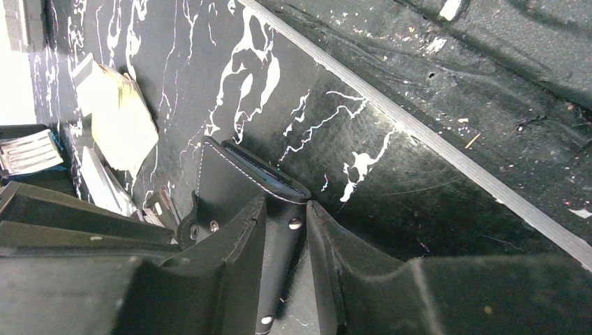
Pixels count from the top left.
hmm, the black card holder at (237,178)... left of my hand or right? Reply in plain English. The black card holder at (237,178) lies to the gripper's left.
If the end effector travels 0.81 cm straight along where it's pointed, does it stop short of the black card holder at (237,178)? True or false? true
